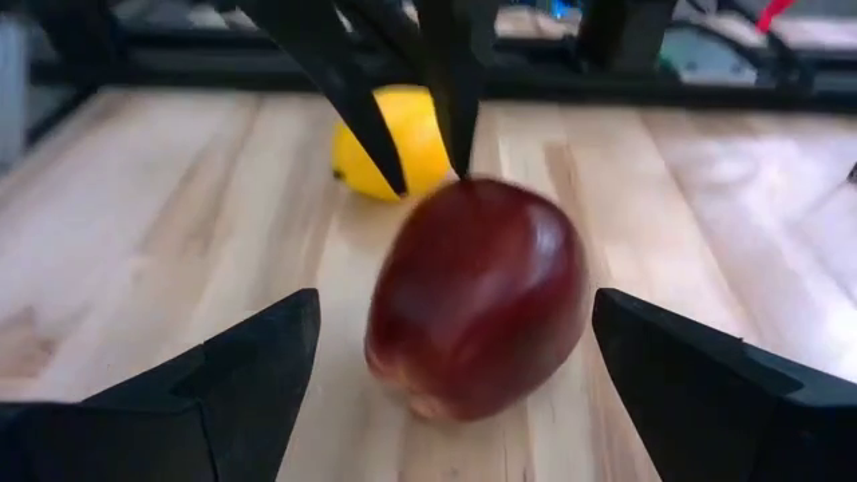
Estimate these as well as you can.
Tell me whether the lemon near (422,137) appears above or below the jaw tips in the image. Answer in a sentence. The lemon near (422,137) appears above the jaw tips in the image.
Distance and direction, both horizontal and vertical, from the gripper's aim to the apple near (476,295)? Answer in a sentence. Correction is 0.002 m right and 0.001 m up.
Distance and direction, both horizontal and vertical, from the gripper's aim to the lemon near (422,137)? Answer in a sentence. Correction is 0.013 m left and 0.028 m up.
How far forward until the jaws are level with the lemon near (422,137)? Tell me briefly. About 0.114 m.
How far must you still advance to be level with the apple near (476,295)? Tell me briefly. 0.007 m more.
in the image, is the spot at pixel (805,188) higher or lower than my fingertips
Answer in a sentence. In the image, the spot at pixel (805,188) appears higher than the fingertips.
